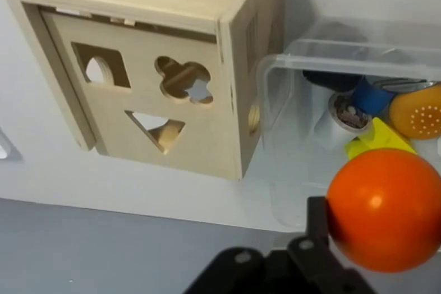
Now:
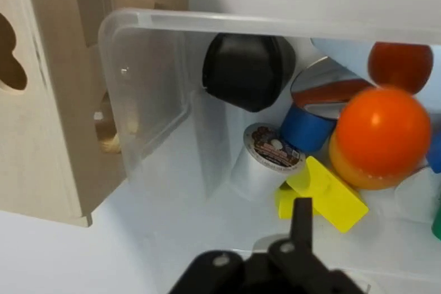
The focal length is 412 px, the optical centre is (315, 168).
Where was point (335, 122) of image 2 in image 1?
[394, 94]
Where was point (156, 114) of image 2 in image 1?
[278, 104]
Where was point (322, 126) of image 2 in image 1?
[384, 95]
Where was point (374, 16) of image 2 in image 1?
[434, 17]
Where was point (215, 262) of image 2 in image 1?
on the gripper
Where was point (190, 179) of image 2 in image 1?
[289, 137]
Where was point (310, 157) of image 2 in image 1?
[375, 118]
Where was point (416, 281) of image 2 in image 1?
out of view
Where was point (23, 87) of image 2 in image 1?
[208, 102]
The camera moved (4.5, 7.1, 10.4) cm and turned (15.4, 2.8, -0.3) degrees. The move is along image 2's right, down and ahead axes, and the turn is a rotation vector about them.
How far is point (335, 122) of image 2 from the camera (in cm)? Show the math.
Match in image 1: (394, 94)
Lens distortion: small
With the camera's turn undone = (394, 94) rotated by (-15.4, -2.8, 0.3) degrees = (372, 206)
Parallax in y = 206 − 122 = 84 px
Pixels from centre = 206 − 168 = 38 px
Depth = (focal length × move down − pixels from centre × move ahead) / parallax = (412 × 7.1 − 38 × 10.4) / 84 = (2925.2 − 395.2) / 84 = 2530 / 84 = 30.1 cm
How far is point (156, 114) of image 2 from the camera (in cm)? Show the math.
Match in image 1: (278, 104)
Lens distortion: small
With the camera's turn undone = (278, 104) rotated by (-15.4, -2.8, 0.3) degrees = (258, 215)
Parallax in x = 258 − 156 = 102 px
Pixels from centre = 258 − 315 = -57 px
Depth = (focal length × move right − pixels from centre × move ahead) / parallax = (412 × 4.5 − (-57) × 10.4) / 102 = (1854 − (-592.8)) / 102 = 2446.8 / 102 = 24.0 cm
